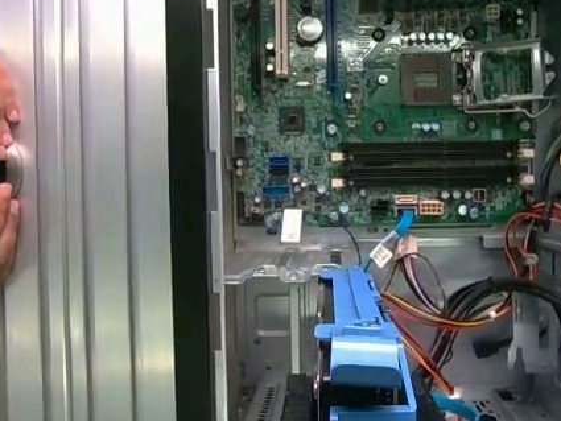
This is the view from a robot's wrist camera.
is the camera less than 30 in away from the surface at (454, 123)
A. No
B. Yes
B.
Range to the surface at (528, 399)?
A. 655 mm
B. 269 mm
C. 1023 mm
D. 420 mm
D.
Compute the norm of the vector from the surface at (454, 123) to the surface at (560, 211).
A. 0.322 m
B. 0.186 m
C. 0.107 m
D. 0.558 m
C.
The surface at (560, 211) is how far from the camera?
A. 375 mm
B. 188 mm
A.
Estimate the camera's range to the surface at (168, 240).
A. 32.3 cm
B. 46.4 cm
B.
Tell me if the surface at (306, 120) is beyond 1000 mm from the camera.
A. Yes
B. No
B.
